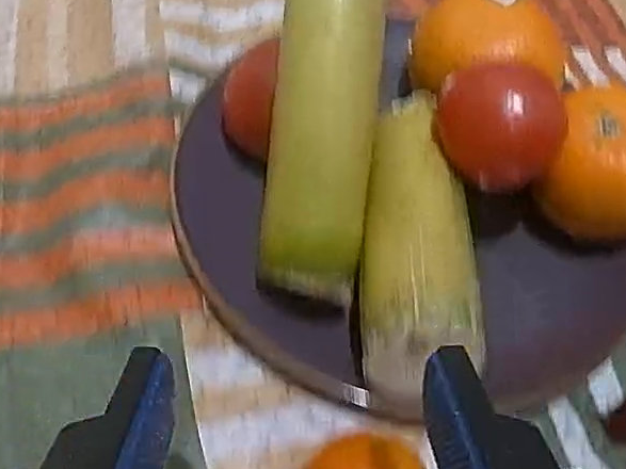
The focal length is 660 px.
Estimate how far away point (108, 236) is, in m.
0.226
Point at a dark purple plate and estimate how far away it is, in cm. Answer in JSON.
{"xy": [558, 301], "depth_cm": 22.9}
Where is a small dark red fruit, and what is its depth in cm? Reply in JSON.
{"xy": [250, 89], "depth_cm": 23.4}
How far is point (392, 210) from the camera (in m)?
0.207
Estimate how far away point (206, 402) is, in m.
0.197
